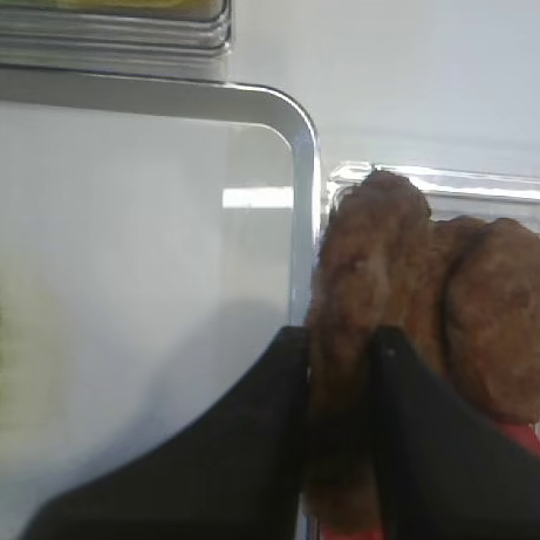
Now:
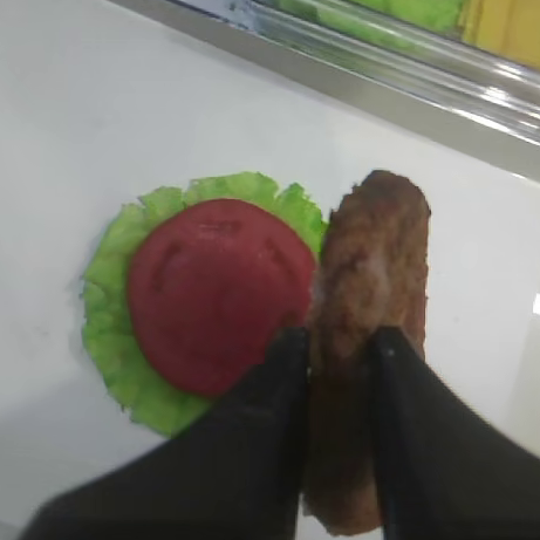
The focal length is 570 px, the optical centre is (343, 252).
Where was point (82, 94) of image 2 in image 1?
out of view
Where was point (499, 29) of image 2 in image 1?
out of view
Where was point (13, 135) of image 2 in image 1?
out of view
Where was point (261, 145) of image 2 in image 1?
out of view
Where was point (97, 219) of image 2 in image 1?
out of view
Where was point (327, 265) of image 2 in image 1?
moved
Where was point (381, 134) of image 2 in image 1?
[5, 116]
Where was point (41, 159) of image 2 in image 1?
out of view
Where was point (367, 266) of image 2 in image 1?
moved
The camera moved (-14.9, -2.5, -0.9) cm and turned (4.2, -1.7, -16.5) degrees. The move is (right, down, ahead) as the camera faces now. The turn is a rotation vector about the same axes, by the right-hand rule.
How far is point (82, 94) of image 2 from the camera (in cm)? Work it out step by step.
In image 1: out of view, so can't triangulate
Depth: about 27.1 cm
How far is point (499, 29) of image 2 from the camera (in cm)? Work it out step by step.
In image 1: out of view, so can't triangulate
Depth: about 27.2 cm
